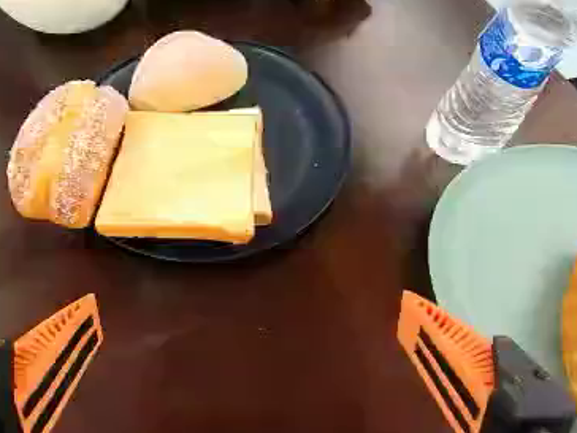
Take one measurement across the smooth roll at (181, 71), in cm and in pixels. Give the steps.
Physical size: about 10.2 cm
Edges: (135, 71), (248, 71)
Apparent size = 248 - 135 = 113 px
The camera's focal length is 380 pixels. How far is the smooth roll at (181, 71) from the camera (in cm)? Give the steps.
Depth = focal length * physical size / apparent size = 380 * 10.2 / 113 = 34.3 cm
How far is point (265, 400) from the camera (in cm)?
23.7
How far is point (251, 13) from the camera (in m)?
0.449
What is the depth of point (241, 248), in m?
0.280
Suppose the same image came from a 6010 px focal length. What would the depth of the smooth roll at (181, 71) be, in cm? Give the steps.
Depth = focal length * physical size / apparent size = 6010 * 10.2 / 113 = 542.5 cm
